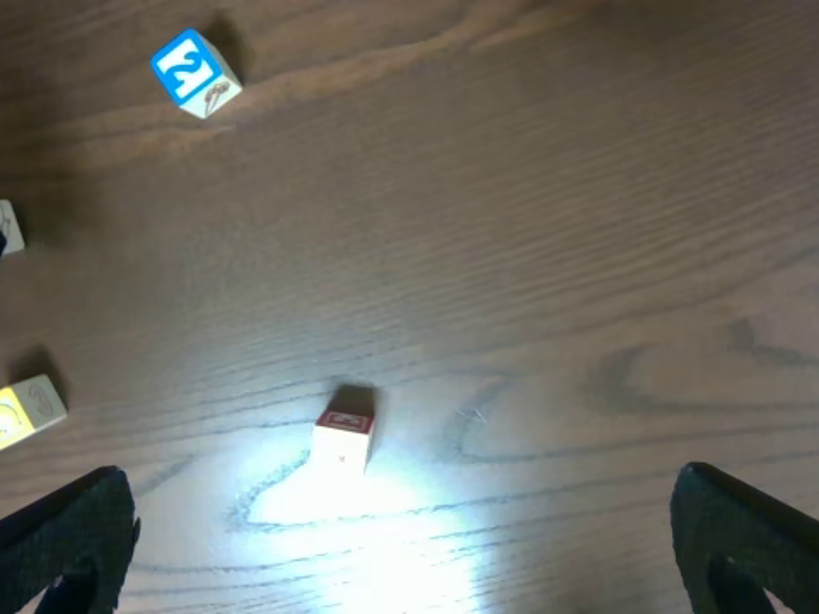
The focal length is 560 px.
To drag the cube @ (343, 428) away from the block @ (188, 65), should I pull it leftward in the picture?
No
To pan the camera from the cube @ (343, 428) toward the block @ (188, 65), which way should it not turn, right or left?
Right
After turning the picture upside down, would the cube @ (343, 428) end up nearer the top edge than the block @ (188, 65)?
Yes
